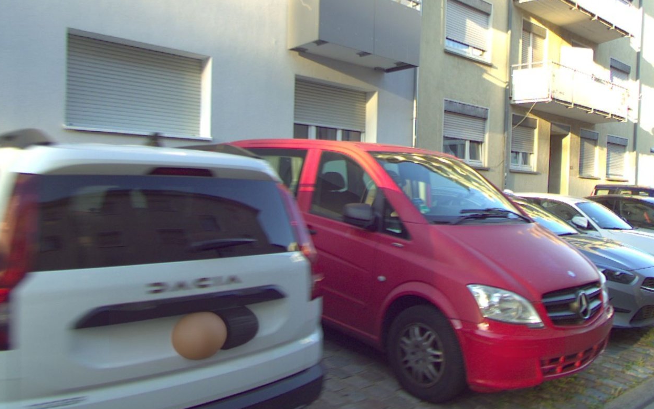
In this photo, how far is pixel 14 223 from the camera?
1.95 metres

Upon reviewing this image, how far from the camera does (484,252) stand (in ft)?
11.8

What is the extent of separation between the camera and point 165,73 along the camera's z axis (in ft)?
28.4

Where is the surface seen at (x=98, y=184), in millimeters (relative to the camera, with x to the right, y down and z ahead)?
(-881, -76, 2040)

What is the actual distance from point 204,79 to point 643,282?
7.14 metres

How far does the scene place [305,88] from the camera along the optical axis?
412 inches

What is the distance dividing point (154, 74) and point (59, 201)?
7.19 meters

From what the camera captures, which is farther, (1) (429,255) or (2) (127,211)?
(1) (429,255)

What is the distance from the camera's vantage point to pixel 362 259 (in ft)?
13.8

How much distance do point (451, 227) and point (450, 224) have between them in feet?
0.07

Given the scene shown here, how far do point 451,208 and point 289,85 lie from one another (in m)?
6.39

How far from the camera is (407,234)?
12.8 feet

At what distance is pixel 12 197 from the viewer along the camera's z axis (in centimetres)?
193

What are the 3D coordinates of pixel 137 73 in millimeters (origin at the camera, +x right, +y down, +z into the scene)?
(-3000, -2001, 8362)

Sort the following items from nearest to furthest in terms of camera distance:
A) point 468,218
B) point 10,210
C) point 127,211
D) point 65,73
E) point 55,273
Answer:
1. point 10,210
2. point 127,211
3. point 55,273
4. point 468,218
5. point 65,73

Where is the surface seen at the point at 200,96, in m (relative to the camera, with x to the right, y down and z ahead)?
(-2.17, -1.80, 9.06)

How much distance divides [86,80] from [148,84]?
3.04ft

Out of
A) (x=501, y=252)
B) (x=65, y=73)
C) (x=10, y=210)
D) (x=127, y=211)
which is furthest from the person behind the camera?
(x=65, y=73)

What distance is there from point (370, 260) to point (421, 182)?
187 centimetres

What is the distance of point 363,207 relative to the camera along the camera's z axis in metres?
4.08

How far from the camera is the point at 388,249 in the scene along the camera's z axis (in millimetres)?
3993

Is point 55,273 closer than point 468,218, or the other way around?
point 55,273

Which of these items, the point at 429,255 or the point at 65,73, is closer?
the point at 429,255
